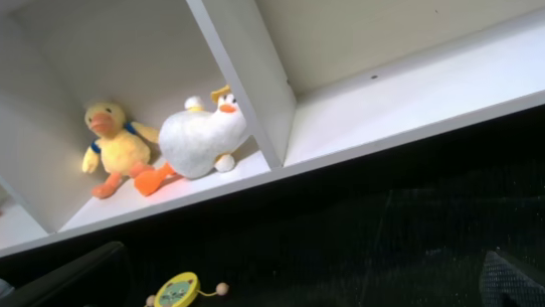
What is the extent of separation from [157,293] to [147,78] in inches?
11.16

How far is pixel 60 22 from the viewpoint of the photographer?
1.474ft

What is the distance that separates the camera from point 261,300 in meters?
0.312

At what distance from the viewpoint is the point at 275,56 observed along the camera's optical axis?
428 mm

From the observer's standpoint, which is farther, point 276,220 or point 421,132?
point 276,220

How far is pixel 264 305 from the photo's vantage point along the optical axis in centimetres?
30.5

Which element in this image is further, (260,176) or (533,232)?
(260,176)

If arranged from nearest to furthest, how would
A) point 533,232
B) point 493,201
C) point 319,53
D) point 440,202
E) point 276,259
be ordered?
point 533,232, point 493,201, point 440,202, point 276,259, point 319,53

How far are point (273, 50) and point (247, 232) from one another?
23.5 centimetres

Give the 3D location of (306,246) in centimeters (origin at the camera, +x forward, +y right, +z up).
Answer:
(34.8, 3.6, -9.8)

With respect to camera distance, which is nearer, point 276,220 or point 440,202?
point 440,202

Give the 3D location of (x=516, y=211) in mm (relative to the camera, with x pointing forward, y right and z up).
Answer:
(272, 210, -50)

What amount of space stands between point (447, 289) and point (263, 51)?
0.300 metres

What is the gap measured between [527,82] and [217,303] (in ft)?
1.148

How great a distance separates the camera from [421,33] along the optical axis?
1.373 feet

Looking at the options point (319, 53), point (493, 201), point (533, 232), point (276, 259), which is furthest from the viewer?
point (319, 53)

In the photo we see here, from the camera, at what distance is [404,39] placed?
42.5cm

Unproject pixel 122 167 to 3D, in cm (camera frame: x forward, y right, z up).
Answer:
(45.9, -20.5, -1.9)

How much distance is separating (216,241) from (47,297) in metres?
0.368

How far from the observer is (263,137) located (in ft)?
1.020

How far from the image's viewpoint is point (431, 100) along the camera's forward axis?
0.311 meters

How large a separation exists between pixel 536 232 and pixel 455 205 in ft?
0.221

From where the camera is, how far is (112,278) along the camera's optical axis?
8.1 centimetres
